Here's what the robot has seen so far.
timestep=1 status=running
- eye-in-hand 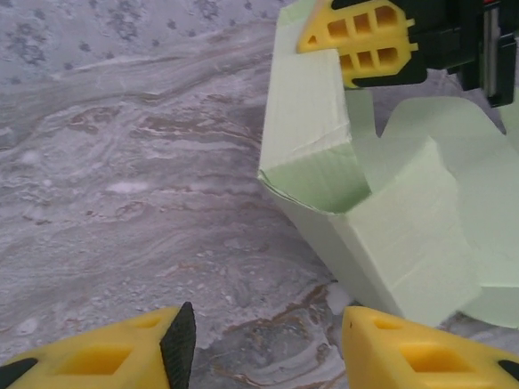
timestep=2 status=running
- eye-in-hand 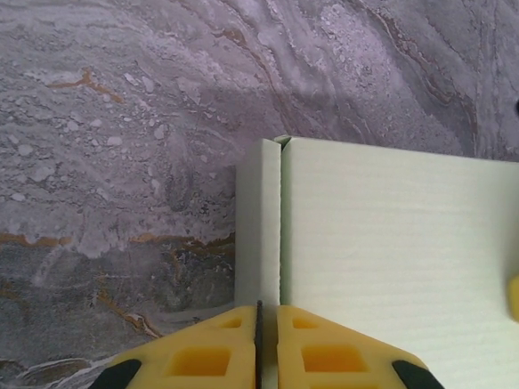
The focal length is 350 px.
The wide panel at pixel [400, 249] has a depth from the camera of 10.7 cm.
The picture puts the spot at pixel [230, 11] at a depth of 14.4 cm.
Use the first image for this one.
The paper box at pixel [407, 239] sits 12.3 cm from the camera.
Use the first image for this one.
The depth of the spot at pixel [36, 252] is 23.5 cm.
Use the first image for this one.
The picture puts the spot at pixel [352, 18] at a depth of 16.8 cm.
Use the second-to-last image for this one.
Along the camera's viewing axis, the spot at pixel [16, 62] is 41.5 cm out.
